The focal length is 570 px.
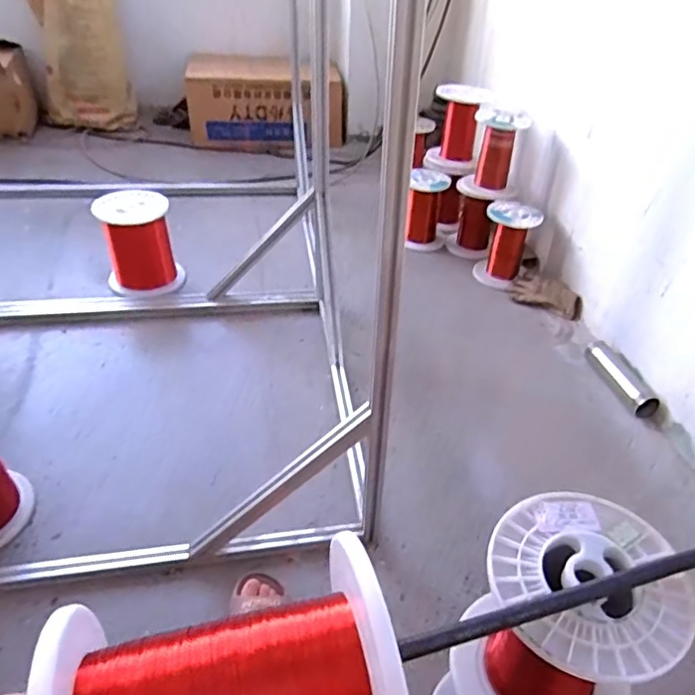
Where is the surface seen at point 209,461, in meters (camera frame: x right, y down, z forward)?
(-0.288, 0.243, 1.219)

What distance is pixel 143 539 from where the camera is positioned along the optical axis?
1075 millimetres

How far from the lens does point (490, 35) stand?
215.7cm

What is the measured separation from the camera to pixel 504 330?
5.169 ft

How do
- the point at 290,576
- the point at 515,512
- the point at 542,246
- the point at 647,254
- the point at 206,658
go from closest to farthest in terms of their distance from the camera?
the point at 206,658 → the point at 515,512 → the point at 290,576 → the point at 647,254 → the point at 542,246

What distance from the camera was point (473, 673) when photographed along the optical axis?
0.65m

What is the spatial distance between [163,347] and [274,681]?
4.067 feet

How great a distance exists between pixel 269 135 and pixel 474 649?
242.5 centimetres

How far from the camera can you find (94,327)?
5.180ft

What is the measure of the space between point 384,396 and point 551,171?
4.001ft

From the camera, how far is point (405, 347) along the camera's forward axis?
4.835 ft

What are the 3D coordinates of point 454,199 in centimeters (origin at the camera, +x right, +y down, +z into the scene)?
(38.1, -51.7, 202.9)

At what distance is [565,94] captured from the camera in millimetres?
1656

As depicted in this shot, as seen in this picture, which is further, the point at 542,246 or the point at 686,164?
the point at 542,246

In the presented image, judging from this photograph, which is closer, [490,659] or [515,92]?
[490,659]

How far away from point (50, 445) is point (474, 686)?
100.0cm

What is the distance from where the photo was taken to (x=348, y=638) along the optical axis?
43.2 centimetres

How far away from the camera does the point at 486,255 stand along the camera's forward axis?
1.91 meters

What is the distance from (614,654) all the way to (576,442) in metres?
0.82

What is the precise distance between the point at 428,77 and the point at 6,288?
1.73 metres

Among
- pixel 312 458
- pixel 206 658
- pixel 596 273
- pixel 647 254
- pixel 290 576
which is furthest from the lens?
pixel 596 273

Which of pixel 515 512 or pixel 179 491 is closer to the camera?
pixel 515 512

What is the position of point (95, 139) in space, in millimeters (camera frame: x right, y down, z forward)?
(-1069, -882, 2625)
